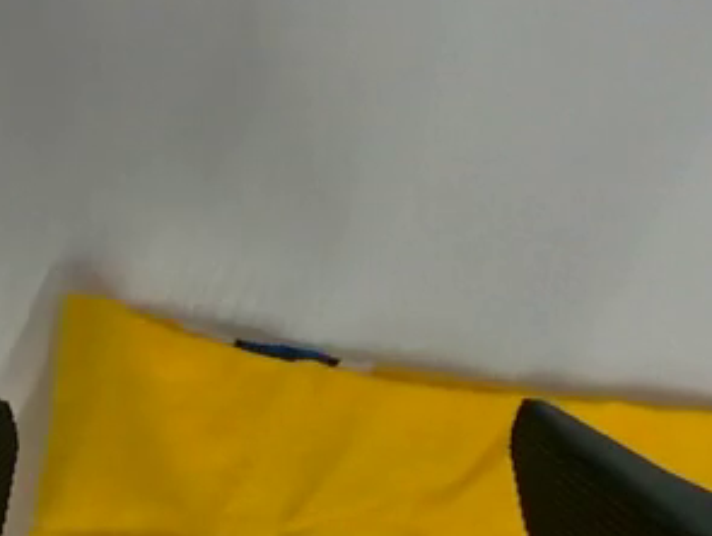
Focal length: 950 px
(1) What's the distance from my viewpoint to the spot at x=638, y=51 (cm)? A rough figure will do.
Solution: About 23 centimetres.
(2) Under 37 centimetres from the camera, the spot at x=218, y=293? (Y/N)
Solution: Y.
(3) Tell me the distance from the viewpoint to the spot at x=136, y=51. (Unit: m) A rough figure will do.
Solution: About 0.18 metres.
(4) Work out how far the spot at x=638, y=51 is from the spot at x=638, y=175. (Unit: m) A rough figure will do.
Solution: About 0.03 metres.
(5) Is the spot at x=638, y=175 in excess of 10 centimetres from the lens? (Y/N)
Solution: Y.
